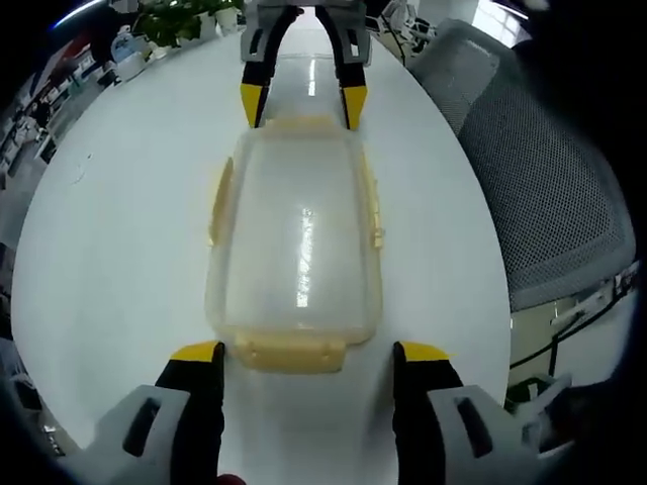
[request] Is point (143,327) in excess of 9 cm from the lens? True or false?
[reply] True
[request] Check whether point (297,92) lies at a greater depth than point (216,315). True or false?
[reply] True
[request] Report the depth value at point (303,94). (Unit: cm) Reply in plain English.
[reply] The depth is 21.1 cm.
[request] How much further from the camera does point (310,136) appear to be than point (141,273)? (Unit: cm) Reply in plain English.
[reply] It's 5.0 cm farther away.
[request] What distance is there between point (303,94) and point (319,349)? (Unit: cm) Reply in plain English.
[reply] It comes to 26.0 cm.
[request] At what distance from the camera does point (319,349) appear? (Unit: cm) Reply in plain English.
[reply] That's 10.9 cm.
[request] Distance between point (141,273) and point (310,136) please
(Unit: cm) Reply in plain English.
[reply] Approximately 19.2 cm.
